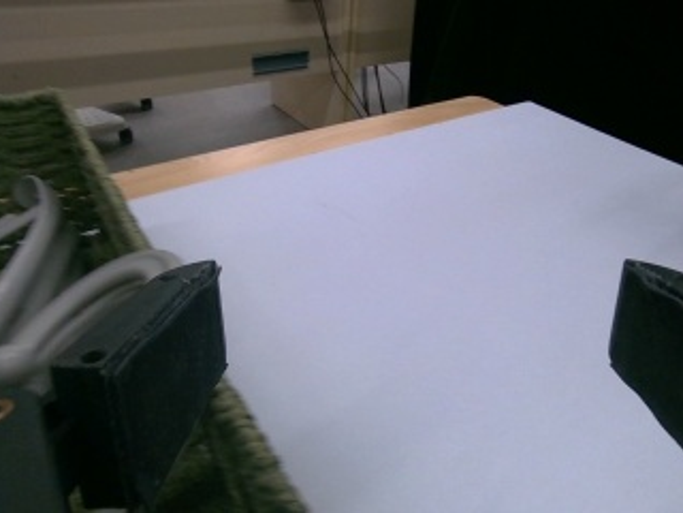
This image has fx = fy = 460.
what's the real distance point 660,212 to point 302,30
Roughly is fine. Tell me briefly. About 136 cm.
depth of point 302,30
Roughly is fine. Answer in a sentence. I'd say 154 cm.
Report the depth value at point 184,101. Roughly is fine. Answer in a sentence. I'd say 214 cm.
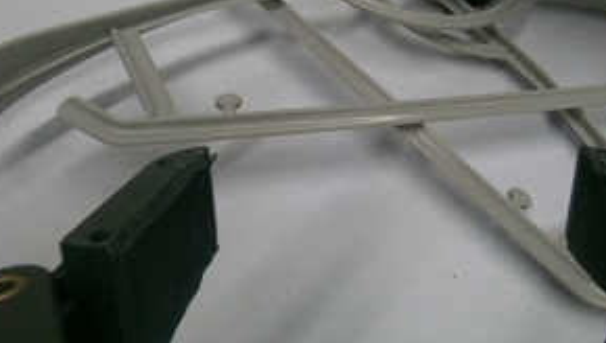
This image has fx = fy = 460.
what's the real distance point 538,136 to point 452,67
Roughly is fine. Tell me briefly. About 6 cm.
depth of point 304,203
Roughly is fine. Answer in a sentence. I'd say 18 cm.
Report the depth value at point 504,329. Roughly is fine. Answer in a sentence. I'd say 16 cm.
